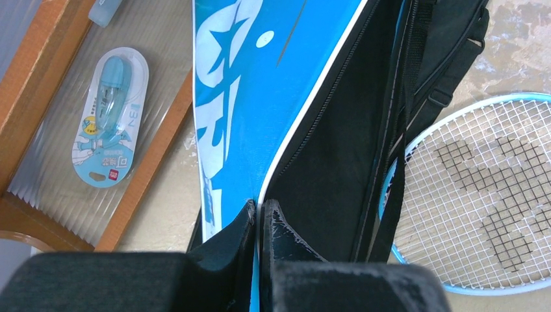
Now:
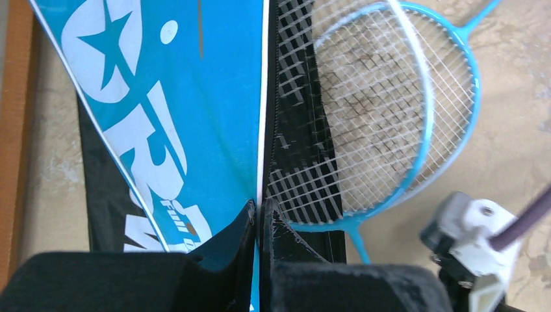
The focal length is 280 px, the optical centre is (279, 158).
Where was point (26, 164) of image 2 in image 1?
[179, 131]
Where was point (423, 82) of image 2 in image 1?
out of view
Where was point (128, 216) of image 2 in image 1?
hidden
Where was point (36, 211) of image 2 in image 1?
[168, 169]
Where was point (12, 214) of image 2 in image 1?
[156, 165]
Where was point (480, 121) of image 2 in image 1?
out of view
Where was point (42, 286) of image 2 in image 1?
on the gripper
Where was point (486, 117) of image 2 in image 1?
out of view
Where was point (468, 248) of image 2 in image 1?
out of view
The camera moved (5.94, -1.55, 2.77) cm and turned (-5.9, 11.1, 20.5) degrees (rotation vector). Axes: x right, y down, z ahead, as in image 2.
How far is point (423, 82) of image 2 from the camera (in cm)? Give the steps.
Same point in image 1: out of view, so can't triangulate
Depth ≈ 29.6 cm
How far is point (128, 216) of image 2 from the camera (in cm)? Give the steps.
Same point in image 1: hidden, so can't triangulate
Depth ≈ 27.6 cm
